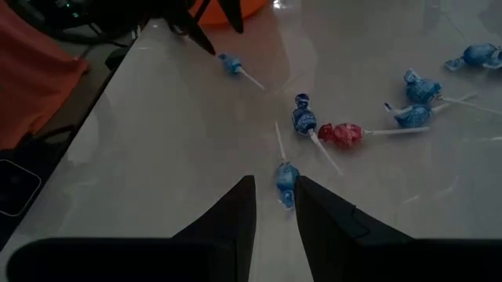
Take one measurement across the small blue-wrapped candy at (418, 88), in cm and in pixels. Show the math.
Physical span ~ 2.6 cm
Opposite edges: (406, 82), (434, 97)
Apparent span = sqrt((434 - 406)**2 + (97 - 82)**2) = 32 px
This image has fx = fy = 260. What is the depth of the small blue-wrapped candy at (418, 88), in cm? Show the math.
Distance from the camera = focal length * physical span / apparent span = 260 * 2.6 / 32 = 21.1 cm
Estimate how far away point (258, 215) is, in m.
0.19
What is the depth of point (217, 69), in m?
0.32
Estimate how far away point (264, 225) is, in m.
0.18
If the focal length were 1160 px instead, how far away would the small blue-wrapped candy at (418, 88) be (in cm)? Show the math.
Distance from the camera = focal length * physical span / apparent span = 1160 * 2.6 / 32 = 94.2 cm
